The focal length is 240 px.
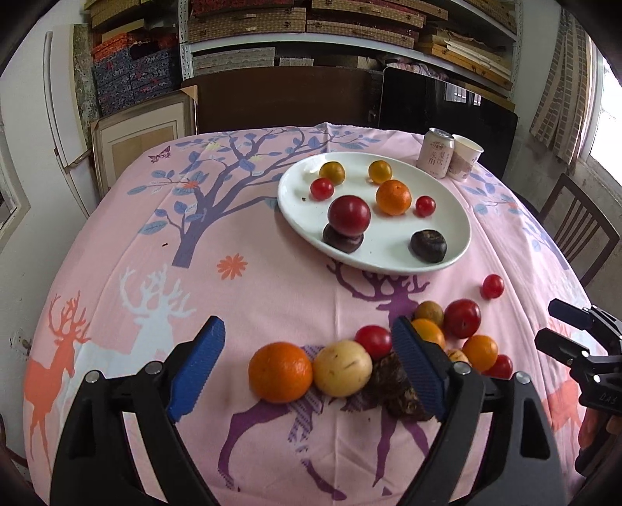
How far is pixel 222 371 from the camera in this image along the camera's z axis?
0.548 ft

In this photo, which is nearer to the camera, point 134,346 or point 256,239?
point 134,346

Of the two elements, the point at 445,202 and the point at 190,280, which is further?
the point at 445,202

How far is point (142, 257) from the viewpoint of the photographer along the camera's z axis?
0.777 feet

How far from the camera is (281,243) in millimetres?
261

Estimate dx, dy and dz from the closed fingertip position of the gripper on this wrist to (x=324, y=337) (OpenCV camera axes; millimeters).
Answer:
(14, 33, 63)

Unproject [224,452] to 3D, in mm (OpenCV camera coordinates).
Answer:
(-61, 142, 123)

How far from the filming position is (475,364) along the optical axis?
0.147 metres

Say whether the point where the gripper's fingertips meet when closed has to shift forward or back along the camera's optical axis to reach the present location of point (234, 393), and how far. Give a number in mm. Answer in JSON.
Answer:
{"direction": "forward", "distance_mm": 26}

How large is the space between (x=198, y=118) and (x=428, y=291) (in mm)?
1154

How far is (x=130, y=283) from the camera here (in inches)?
8.25

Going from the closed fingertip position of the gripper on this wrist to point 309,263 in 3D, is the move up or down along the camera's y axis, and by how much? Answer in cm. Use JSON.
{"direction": "up", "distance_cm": 2.8}

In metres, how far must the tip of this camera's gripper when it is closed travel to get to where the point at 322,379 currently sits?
0.050

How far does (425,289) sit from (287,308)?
143 mm

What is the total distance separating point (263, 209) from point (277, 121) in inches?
35.37

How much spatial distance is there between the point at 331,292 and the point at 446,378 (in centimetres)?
16.0

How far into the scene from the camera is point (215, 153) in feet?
1.373

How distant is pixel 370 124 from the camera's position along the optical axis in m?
1.034

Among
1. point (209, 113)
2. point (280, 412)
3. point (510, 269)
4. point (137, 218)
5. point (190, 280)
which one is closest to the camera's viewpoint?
point (280, 412)

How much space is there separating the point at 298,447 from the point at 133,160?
4.281 ft

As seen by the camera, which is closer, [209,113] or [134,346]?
[134,346]

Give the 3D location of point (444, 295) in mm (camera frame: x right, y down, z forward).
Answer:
(146, 41, 223)

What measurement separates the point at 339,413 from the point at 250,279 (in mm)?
146

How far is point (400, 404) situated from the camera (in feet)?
0.453

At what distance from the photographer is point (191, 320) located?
194mm

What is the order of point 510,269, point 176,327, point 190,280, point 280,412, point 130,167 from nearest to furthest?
point 280,412
point 176,327
point 190,280
point 510,269
point 130,167

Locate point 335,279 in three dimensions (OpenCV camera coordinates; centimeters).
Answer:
(2.7, 2.2, 23.2)
